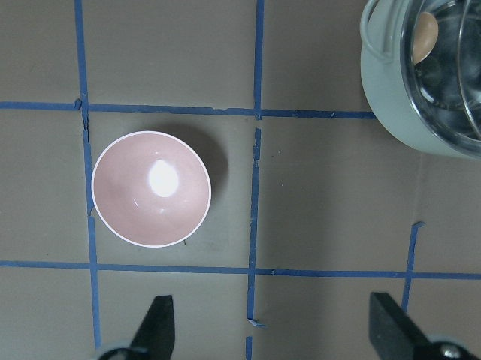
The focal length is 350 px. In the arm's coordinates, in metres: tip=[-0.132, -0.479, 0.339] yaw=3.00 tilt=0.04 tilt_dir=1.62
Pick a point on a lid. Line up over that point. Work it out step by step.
Lid: pixel (443, 84)
Where the gripper would land: (251, 185)
Offset right in the image ≈ 0.239 m
Offset up in the image ≈ 0.128 m
Image right, in the arm's axes = (cos(yaw), sin(yaw)) = (cos(3.00), sin(3.00)) = (-0.990, 0.141)
Image up, in the arm's axes = (-sin(yaw), cos(yaw)) = (-0.141, -0.990)
Move = offset right × image right + offset up × image up = 0.239 × (-0.990, 0.141) + 0.128 × (-0.141, -0.990) = (-0.255, -0.093) m
Goal = tip + move = (-0.132, -0.479) + (-0.255, -0.093) = (-0.387, -0.572) m
Distance to move = √((-0.255)² + (-0.093)²) = 0.271 m
Lined up before the move (within 0.02 m)? 0.271 ≥ 0.02, so no
